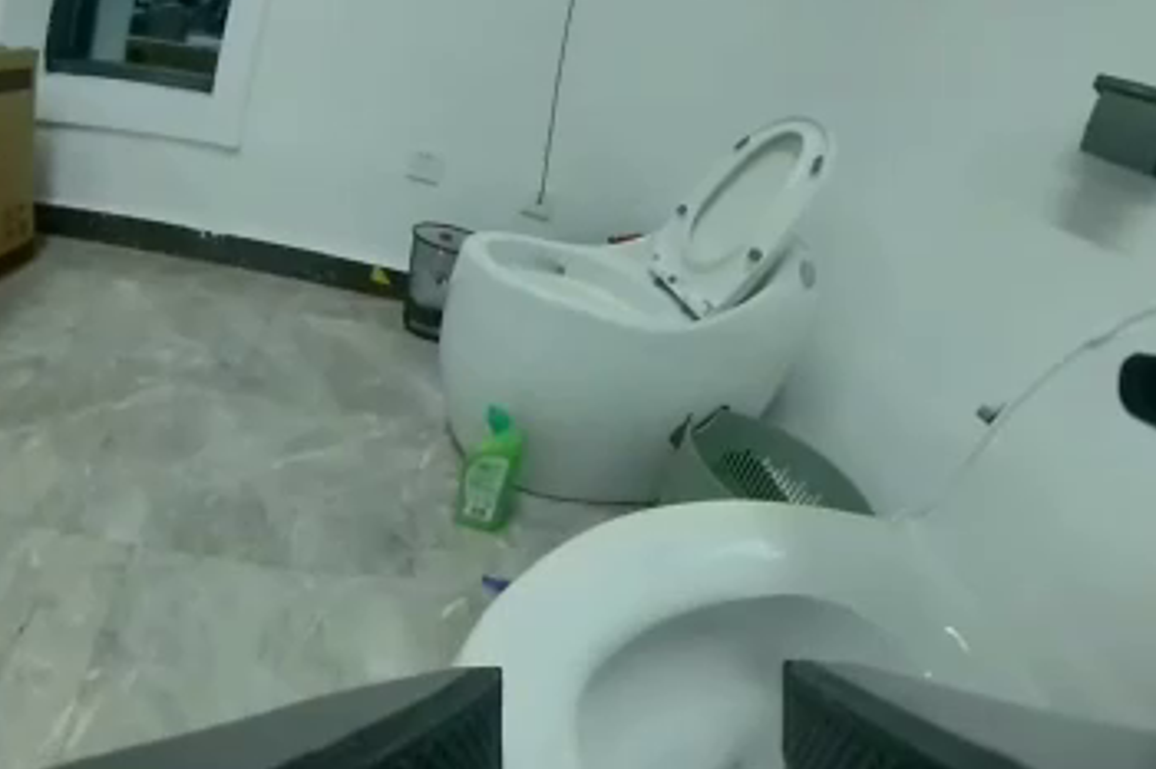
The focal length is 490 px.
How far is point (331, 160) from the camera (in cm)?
112.0
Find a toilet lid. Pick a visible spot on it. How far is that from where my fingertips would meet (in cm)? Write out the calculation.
Where the fingertips would meet: pixel (680, 646), depth ≈ 11.0 cm
Toilet lid: pixel (718, 249), depth ≈ 90.5 cm
Forward = object depth − fingertip depth = 90.5 − 11.0 = 79.5 cm
Right of the fingertips ≈ 12.8 cm
Down from the fingertips ≈ -37.4 cm
Total distance = √(forward² + right² + down²) = √(79.5² + 12.8² + (-37.4)²) = 88.8 cm
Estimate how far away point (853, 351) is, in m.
1.061
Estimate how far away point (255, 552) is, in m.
0.591
